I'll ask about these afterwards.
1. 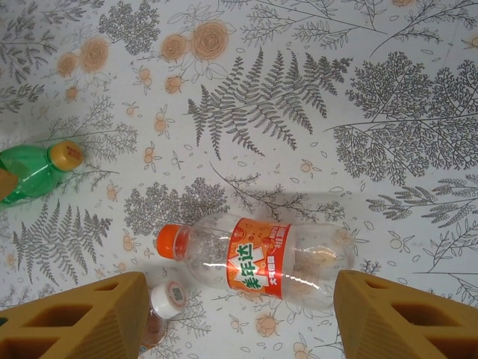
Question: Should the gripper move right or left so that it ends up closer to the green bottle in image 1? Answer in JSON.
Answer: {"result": "left"}

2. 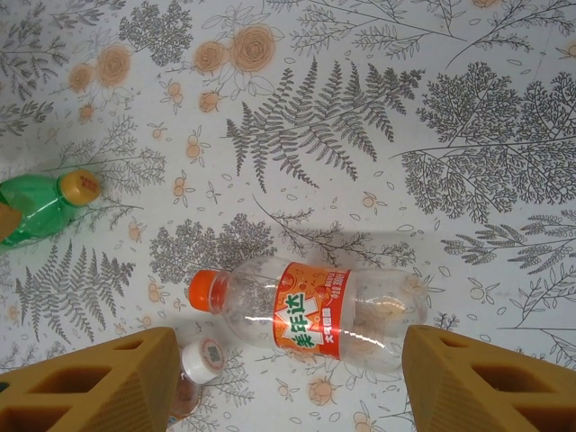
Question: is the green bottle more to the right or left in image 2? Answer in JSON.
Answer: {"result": "left"}

